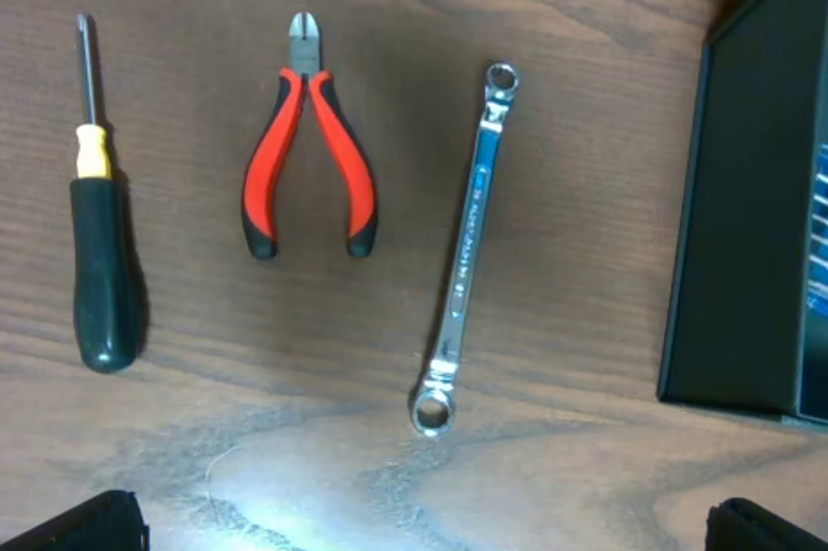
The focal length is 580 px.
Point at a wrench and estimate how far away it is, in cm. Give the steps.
Position in the image: (434, 394)
Endpoints: (427, 435), (499, 63)
Size in pixels = sqrt((499 - 427)^2 + (435 - 63)^2) = 379 px
True size ≈ 16.8 cm
Distance from the camera = focal length * true size / size in pixels = 580 * 16.8 / 379 = 25.7 cm
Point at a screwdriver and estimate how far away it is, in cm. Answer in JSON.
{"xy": [106, 311], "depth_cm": 21.7}
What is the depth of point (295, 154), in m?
0.252
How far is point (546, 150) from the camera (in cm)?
26.7
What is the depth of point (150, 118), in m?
0.245
